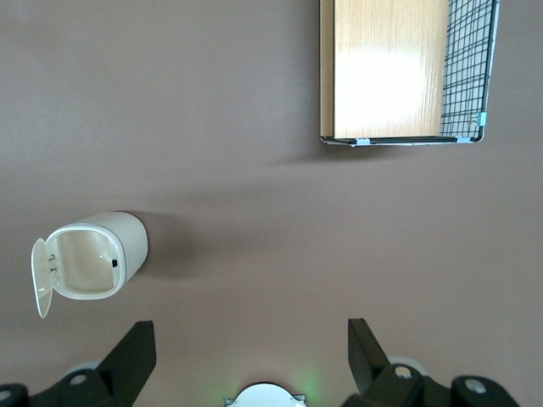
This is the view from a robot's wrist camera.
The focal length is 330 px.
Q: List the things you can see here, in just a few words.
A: White lidded container, black wire basket, wooden panel, black gripper parts
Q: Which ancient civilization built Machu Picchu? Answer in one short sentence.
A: The Inca built Machu Picchu.
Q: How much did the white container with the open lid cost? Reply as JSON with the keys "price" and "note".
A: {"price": null, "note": "The photo doesn't show what it cost, so I can't tell."}
Q: In this image, is the surface at column 492, row 108 over 46 cm away from the camera? Reply YES or NO.
A: YES
Q: depth from camera for the surface at column 236, row 52
(Unit: cm) Reply in plain English.
A: 60.2 cm.
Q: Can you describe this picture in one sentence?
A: A small white bin-like container with its lid open lies on a plain greyish-brown surface, with a wire basket holding a light wooden panel at the top right and black gripper parts along the bottom edge.
Q: Find the depth of the trash can at column 96, row 254. (Unit: cm) Reply in plain English.
A: It's 61.2 cm away.
Q: How far into the scene is the surface at column 188, row 111, counting from the camera? (Unit: cm) Reply in plain English.
A: It's roughly 62.4 cm from the lens.
